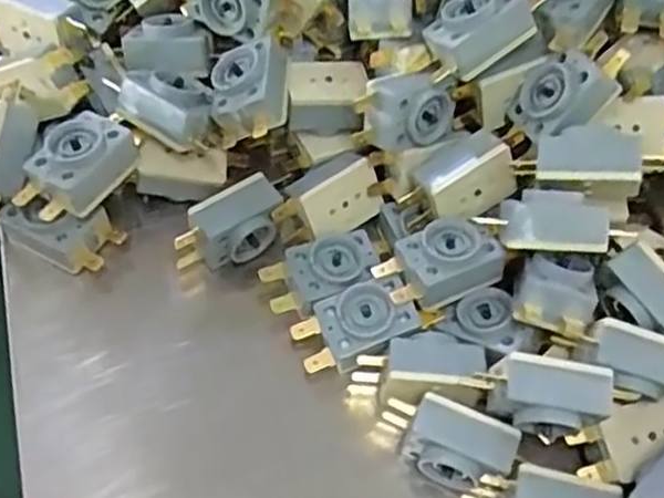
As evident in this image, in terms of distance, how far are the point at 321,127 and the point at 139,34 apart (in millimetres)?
87

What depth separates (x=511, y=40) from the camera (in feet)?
0.957

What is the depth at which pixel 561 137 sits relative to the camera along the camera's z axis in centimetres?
28.1

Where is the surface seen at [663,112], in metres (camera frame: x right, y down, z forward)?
(0.133, -0.055, 0.295)

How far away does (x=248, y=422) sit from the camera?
283 millimetres

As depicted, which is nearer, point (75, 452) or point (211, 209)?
point (75, 452)

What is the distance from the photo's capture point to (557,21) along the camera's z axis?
0.291 metres

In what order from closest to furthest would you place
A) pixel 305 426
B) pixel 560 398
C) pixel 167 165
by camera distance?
pixel 560 398 < pixel 305 426 < pixel 167 165

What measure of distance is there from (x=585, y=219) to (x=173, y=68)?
178 millimetres

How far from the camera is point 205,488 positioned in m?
0.265

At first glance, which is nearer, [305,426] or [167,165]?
[305,426]

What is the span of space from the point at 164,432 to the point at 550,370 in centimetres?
14.1

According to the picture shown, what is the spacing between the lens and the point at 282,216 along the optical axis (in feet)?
1.009

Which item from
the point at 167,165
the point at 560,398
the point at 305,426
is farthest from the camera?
the point at 167,165

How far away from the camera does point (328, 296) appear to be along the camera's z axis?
29.3 cm

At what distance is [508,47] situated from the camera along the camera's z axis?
293mm

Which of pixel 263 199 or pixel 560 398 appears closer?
pixel 560 398

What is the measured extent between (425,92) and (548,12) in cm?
5.7

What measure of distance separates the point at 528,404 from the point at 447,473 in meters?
0.041

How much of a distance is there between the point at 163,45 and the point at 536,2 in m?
0.155

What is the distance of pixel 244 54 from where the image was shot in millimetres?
299

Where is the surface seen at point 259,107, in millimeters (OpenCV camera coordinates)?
(-29, -56, 292)

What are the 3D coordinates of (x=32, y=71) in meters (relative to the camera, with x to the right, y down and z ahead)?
(-0.122, -0.072, 0.303)
